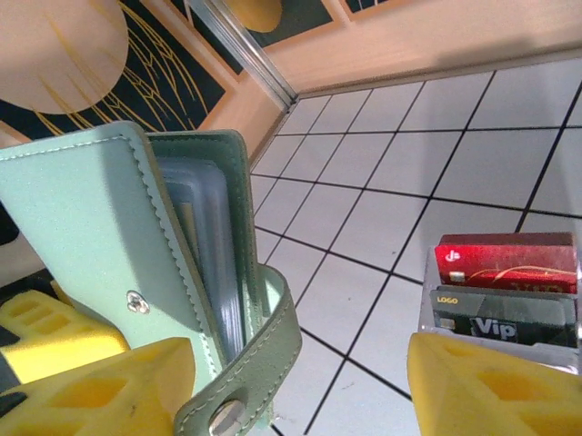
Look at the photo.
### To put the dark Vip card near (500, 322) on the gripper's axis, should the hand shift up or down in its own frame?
Down

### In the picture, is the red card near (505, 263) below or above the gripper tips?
Above

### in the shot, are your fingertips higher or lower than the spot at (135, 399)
Higher

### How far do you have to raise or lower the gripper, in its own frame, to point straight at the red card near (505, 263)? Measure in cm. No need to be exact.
Down by 7 cm

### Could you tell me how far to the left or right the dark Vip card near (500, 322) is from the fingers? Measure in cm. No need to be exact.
Right by 15 cm

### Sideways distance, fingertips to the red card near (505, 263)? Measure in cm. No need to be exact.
Right by 15 cm

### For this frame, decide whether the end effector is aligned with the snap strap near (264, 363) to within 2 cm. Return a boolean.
True

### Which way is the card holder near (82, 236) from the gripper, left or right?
Left

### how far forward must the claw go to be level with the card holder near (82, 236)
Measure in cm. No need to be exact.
2 cm

